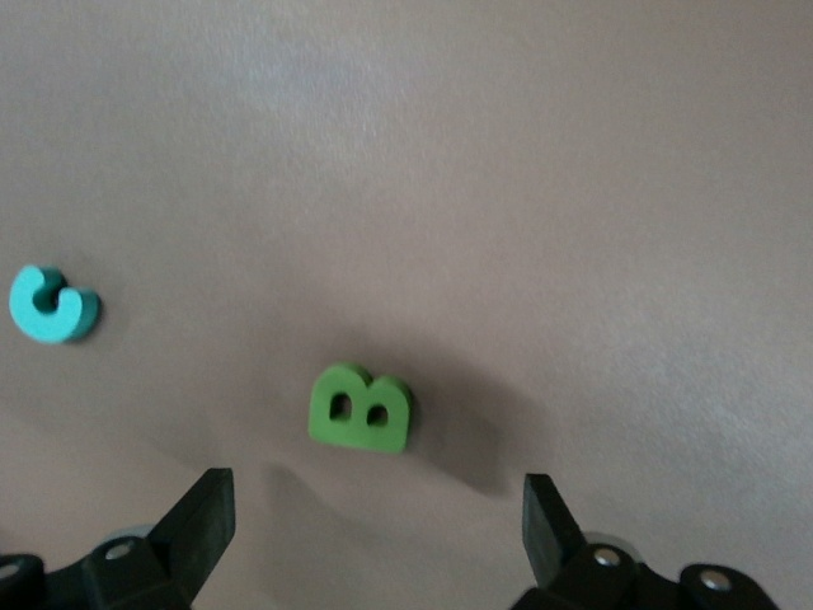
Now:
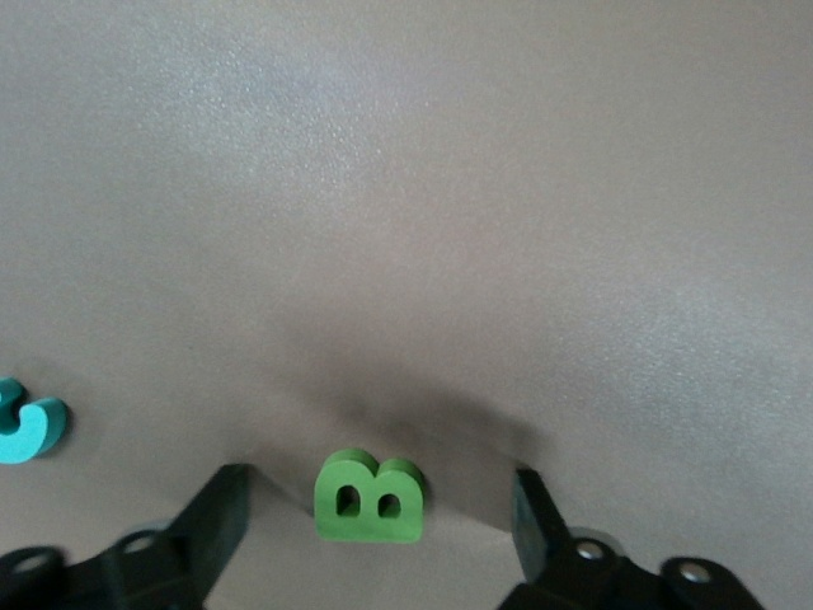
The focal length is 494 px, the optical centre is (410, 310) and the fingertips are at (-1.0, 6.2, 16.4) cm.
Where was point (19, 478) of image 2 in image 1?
[50, 359]
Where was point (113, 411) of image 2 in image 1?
[139, 306]
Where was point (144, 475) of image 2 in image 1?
[160, 370]
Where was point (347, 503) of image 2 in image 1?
[339, 410]
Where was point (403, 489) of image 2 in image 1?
[392, 402]
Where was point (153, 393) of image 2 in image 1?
[176, 296]
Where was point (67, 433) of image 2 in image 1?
[97, 322]
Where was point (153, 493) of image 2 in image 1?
[167, 389]
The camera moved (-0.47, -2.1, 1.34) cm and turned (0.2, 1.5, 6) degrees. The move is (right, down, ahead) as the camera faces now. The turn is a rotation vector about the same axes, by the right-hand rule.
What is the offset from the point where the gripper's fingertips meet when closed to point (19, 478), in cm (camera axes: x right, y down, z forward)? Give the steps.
Match in image 1: (50, 359)
Lens distortion: small
Without the rotation = (50, 359) rotated by (-0.2, -1.5, -6) degrees = (37, 401)
Shift in y = 401 − 478 = -77 px
Pixels from centre = 401 − 310 = 91 px
Depth = (focal length × move down − pixels from centre × move ahead) ÷ shift = (494 × (-2.1) − 91 × 1.34) ÷ (-77) = (-1037.4 − 121.94) ÷ (-77) = -1159.34 ÷ (-77) = 15.1 cm
Right of the camera ≈ -12.1 cm
Down from the camera ≈ 5.2 cm
Offset = (right, down, depth) − fingertips = (-12.1, 5.2, 15.1) − (-1.0, 6.2, 16.4) = (-11.1, -1.0, -1.3) cm
Between the fingers? no
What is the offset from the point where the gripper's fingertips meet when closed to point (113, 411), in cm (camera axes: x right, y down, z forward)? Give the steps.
Match in image 1: (139, 306)
Lens distortion: small
Without the rotation = (139, 306) rotated by (-0.2, -1.5, -6) degrees = (123, 337)
Shift in y = 337 − 411 = -74 px
Pixels from centre = 337 − 310 = 27 px
Depth = (focal length × move down − pixels from centre × move ahead) ÷ shift = (494 × (-2.1) − 27 × 1.34) ÷ (-74) = (-1037.4 − 36.18) ÷ (-74) = -1073.58 ÷ (-74) = 14.5 cm
Right of the camera = (x − centre x) × depth ÷ focal length = (113 − 410) × 14.5 ÷ 494 = -8.7 cm
Down from the camera = (y − centre y) × depth ÷ focal length = (411 − 310) × 14.5 ÷ 494 = 3.0 cm
Offset = (right, down, depth) − fingertips = (-8.7, 3.0, 14.5) − (-1.0, 6.2, 16.4) = (-7.7, -3.2, -1.9) cm
Between the fingers? no
